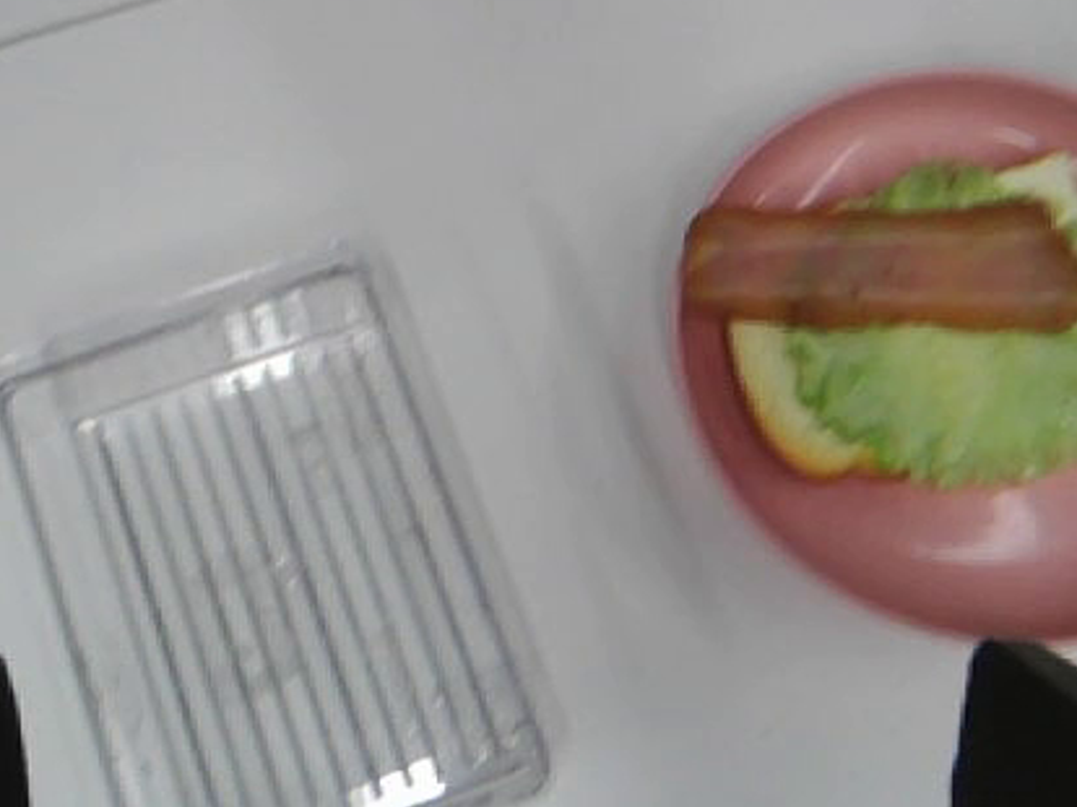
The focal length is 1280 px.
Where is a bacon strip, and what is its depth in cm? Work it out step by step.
Pixel: (989, 269)
Edge pixels: (888, 214), (888, 321)
Apparent size = 321 − 214 = 107 px
Physical size ≈ 3.8 cm
Distance = focal length × physical size / apparent size = 1280 × 3.8 / 107 = 45.5 cm
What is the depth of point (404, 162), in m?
0.495
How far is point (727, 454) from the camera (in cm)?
44.3
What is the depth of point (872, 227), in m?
0.445
